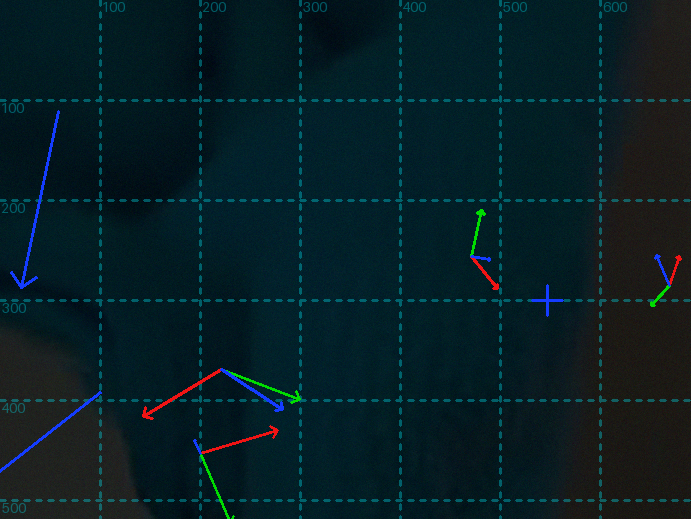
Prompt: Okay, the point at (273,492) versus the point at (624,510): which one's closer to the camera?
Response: The point at (273,492)

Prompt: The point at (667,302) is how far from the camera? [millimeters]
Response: Roughly 243 millimeters

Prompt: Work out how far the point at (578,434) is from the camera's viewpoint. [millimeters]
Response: Roughly 231 millimeters

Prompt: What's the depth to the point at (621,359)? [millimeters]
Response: Roughly 238 millimeters

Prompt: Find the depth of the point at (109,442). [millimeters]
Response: Roughly 232 millimeters

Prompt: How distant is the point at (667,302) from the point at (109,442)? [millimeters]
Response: Roughly 117 millimeters

